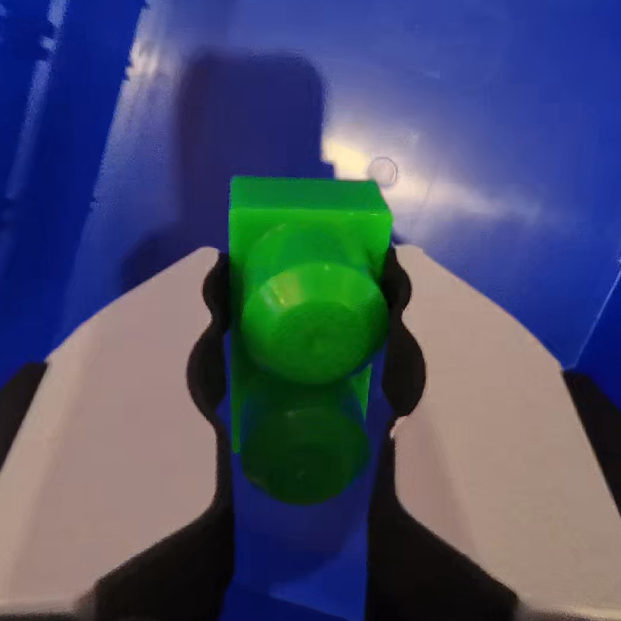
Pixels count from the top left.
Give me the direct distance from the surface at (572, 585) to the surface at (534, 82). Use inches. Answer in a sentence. The direct distance between the surface at (572, 585) and the surface at (534, 82) works out to 7.1 inches.
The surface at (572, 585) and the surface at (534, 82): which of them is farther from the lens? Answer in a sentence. Given the surface at (572, 585) and the surface at (534, 82), the farther one from the lens is the surface at (534, 82).
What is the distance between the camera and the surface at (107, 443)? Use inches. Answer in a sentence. The surface at (107, 443) sits 3.1 inches from the camera.
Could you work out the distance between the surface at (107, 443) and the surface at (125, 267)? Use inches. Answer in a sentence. Between the surface at (107, 443) and the surface at (125, 267), the distance is 6.0 inches.
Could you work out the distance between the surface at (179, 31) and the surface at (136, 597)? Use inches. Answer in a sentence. The vector from the surface at (179, 31) to the surface at (136, 597) has a length of 7.2 inches.
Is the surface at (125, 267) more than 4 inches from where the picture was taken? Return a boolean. True
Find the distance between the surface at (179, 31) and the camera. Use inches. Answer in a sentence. The distance from the camera to the surface at (179, 31) is 7.9 inches.
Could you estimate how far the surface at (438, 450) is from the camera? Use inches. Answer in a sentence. The estimated depth of the surface at (438, 450) from the camera is 3.2 inches.
